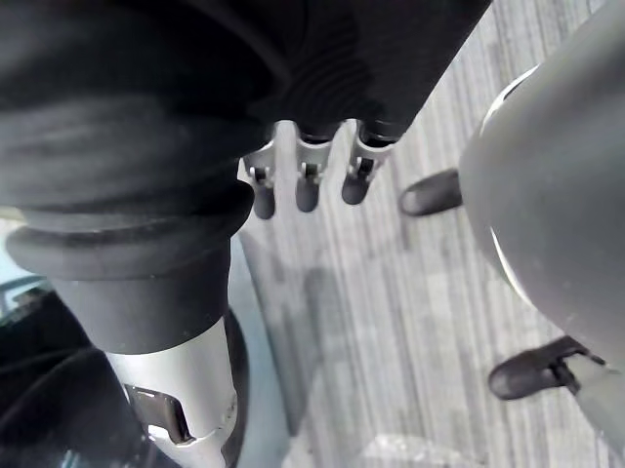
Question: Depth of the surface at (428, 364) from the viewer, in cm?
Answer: 62.6 centimetres

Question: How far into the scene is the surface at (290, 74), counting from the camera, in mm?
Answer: 64 millimetres

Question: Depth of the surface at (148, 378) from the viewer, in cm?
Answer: 6.3 centimetres

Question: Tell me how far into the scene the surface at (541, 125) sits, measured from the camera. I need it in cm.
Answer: 14.6 centimetres

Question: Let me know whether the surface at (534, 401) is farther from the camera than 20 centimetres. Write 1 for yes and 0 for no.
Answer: 1

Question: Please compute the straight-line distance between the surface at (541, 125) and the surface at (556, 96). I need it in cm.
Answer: 1.4 centimetres

